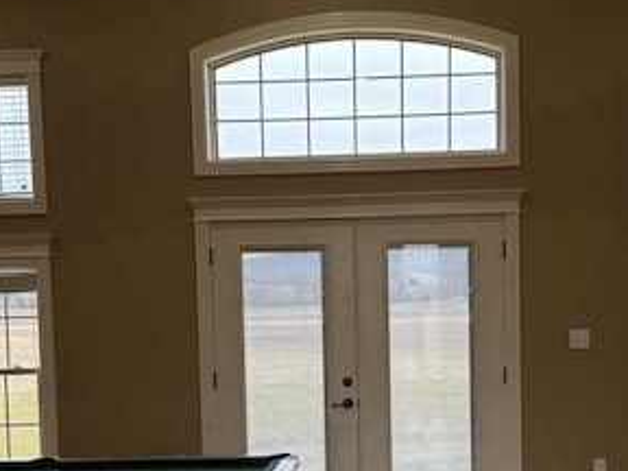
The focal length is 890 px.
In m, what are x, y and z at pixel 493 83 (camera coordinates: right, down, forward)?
(1.14, -0.94, 5.72)

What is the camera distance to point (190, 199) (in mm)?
5708

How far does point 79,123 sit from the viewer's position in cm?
580

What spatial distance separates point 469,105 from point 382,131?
1.88 feet

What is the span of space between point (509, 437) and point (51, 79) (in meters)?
3.68

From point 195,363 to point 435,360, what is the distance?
5.06 feet

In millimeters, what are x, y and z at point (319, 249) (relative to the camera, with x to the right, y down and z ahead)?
(36, 98, 5673)

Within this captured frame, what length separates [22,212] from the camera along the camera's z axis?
578 cm

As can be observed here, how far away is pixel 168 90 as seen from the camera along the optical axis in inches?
228

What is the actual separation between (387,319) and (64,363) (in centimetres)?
210

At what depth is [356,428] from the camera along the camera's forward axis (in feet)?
18.3

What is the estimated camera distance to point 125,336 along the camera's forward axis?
572 centimetres

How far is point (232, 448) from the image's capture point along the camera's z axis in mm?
5632

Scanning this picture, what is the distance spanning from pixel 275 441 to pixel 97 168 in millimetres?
2078

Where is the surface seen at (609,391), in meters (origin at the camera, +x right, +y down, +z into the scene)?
(1.86, 0.98, 5.46)

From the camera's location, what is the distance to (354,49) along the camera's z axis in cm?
583

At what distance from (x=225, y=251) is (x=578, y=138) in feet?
7.58

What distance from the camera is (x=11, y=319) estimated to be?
5.81 meters
